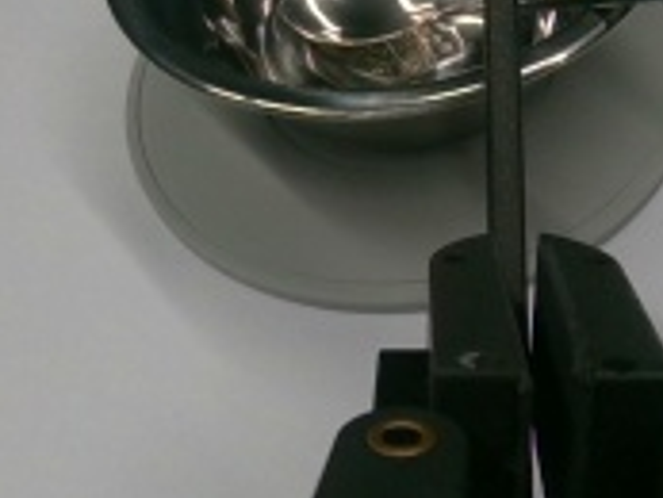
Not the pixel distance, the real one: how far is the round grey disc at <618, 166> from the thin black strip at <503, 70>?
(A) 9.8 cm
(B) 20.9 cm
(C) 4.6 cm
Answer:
A
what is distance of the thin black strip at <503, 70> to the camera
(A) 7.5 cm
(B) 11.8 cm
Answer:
B
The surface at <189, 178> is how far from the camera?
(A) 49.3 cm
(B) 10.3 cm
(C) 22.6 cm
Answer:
C
